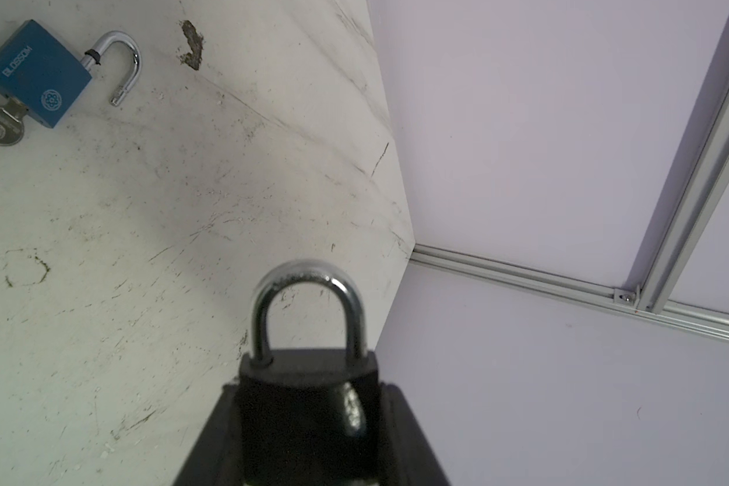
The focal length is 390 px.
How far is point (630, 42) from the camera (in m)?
0.42
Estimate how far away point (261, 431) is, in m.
0.09
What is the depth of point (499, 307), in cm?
73.8
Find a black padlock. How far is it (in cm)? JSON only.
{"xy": [306, 400], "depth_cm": 8.2}
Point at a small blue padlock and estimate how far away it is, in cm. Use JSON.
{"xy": [34, 71], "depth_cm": 19.3}
